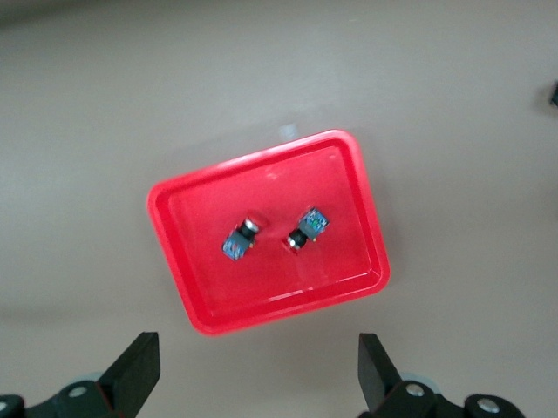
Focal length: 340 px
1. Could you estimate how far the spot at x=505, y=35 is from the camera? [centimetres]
Estimated at 48.7 cm.
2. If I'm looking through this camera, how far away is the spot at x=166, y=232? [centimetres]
The depth is 52.3 cm.
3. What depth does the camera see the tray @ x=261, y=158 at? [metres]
I'd estimate 0.507 m.
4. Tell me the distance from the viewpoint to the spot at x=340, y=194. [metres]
Depth: 0.536 m.
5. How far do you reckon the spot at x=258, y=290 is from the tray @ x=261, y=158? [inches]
About 8.7 in.
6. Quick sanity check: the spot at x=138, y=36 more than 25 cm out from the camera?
yes
